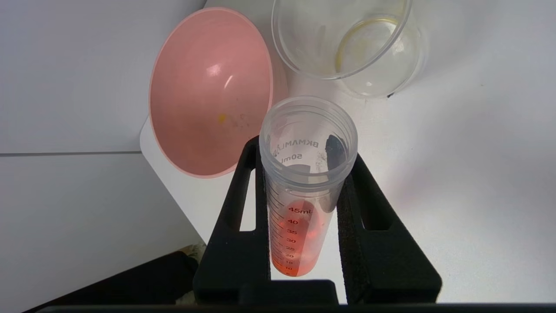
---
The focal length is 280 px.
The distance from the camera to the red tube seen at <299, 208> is 10 cm.
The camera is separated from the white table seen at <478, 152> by 21 cm.
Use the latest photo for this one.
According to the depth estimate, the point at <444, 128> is 22 cm from the camera.
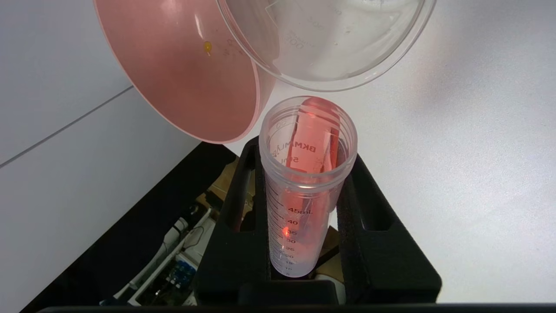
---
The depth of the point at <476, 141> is 20 cm.
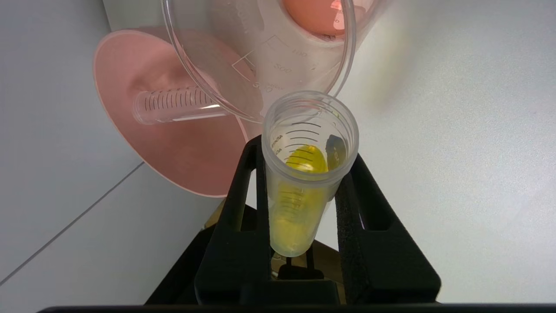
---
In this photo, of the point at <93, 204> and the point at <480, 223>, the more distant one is the point at <93, 204>.
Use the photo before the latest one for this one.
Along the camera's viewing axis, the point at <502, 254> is 26 cm out.
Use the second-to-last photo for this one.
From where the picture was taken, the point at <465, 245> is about 28 cm away.
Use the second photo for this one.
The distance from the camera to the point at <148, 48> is 25 cm.
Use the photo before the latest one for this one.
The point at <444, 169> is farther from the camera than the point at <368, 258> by 16 cm.
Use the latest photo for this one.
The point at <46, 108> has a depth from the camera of 26 cm.
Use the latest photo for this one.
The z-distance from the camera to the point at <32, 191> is 28 cm.
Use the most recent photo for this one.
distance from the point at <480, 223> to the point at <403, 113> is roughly 13 cm
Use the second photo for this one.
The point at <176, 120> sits 26 cm from the camera.
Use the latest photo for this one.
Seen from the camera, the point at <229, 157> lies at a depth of 27 cm.
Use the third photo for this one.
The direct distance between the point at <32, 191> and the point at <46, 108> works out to 9 cm.
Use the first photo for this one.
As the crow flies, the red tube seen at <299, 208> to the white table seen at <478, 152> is 18 cm.
